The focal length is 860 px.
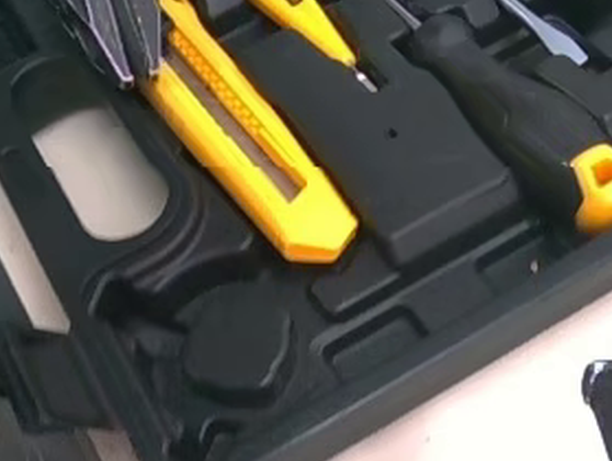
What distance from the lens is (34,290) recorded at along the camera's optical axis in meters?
0.259

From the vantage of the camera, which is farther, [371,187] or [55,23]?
[55,23]

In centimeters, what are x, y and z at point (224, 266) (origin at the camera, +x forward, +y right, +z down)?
(23.8, -2.3, 1.0)

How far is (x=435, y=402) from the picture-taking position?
22.5 cm

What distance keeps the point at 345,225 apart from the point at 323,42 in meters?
0.070

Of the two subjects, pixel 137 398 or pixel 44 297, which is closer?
pixel 137 398

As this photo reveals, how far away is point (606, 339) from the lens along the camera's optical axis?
228mm

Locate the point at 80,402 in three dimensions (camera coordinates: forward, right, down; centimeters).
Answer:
(20.2, -5.5, 4.1)

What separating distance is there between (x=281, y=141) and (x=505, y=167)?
6.3 centimetres

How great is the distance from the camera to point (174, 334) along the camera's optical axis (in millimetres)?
234

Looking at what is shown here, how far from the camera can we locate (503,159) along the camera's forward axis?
24.5 centimetres

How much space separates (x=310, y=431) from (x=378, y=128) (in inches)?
3.76

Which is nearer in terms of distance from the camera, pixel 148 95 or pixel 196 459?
pixel 196 459

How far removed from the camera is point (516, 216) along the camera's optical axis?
24.0 centimetres

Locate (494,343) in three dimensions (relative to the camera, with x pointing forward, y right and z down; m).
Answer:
(0.217, 0.046, 0.028)

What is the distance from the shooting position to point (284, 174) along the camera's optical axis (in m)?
0.252

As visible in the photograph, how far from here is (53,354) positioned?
0.678 feet

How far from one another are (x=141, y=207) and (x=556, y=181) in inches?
4.77

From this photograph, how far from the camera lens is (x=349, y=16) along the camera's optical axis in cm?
28.3

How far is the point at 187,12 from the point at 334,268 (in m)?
0.111

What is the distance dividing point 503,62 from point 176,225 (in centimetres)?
10.9
